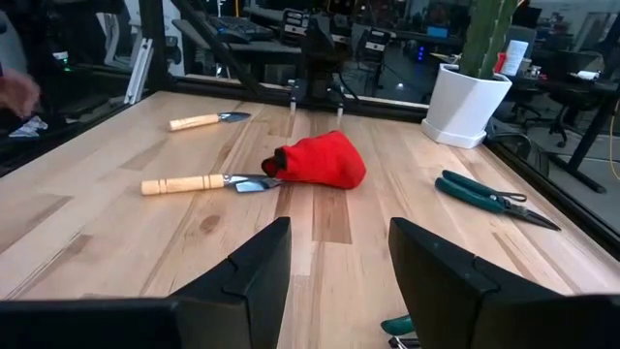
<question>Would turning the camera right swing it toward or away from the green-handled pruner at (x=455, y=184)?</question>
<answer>Toward</answer>
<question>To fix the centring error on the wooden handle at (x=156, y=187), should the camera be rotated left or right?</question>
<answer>Left</answer>
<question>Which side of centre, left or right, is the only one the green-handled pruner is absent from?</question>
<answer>Left</answer>
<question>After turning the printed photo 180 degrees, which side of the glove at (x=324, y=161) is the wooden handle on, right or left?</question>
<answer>Right</answer>
